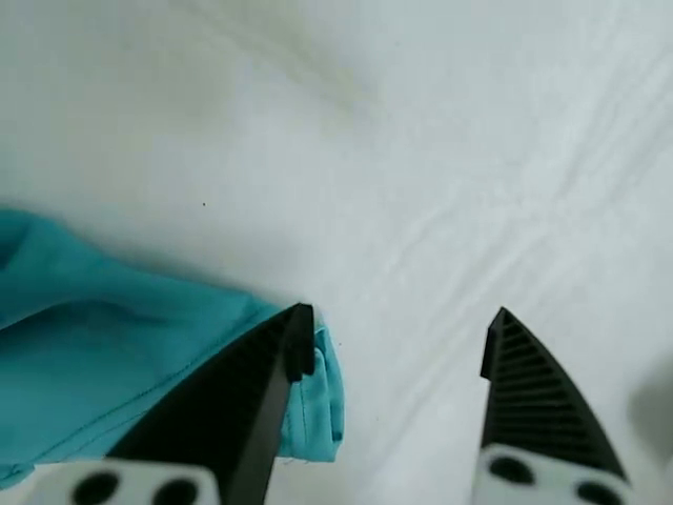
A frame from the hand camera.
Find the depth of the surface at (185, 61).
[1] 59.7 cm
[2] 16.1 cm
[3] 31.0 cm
[2] 16.1 cm
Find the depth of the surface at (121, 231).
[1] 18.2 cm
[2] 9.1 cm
[1] 18.2 cm
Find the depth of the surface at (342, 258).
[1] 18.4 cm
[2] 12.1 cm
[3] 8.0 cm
[1] 18.4 cm
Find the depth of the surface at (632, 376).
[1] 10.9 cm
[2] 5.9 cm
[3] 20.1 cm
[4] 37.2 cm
[3] 20.1 cm
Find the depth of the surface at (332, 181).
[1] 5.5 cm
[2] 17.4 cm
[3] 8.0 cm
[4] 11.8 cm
[2] 17.4 cm
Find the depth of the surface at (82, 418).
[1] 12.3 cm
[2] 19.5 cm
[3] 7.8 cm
[2] 19.5 cm
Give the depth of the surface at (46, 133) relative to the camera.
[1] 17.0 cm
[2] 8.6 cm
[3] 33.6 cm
[1] 17.0 cm
